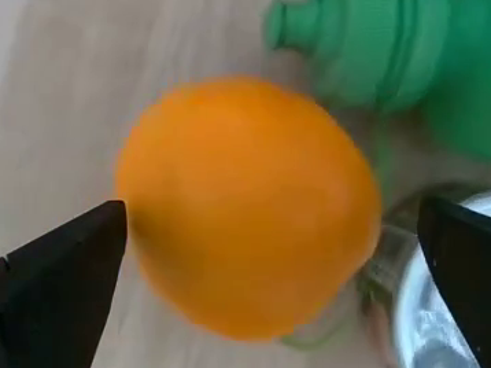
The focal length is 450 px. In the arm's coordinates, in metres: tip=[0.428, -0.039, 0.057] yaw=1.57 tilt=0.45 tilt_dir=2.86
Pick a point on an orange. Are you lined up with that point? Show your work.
Orange: pixel (248, 208)
Spot straight below the gripper: (272, 214)
Gap right in the image: about -0.006 m
Gap up in the image: about 0.002 m
Image right, in the arm's axes = (cos(yaw), sin(yaw)) = (cos(1.57), sin(1.57)) = (0.001, 1.000)
Image up, in the arm's axes = (-sin(yaw), cos(yaw)) = (-1.000, 0.001)
Move = gap right * image right + gap up * image up = -0.006 * (0.001, 1.000) + 0.002 * (-1.000, 0.001) = (-0.002, -0.006) m
Target = tip + move = (0.428, -0.039) + (-0.002, -0.006) = (0.426, -0.045) m
Distance to move = sqrt((-0.002)^2 + (-0.006)^2) = 0.006 m
Lined up (within 0.02 m)? 0.006 < 0.02, so yes
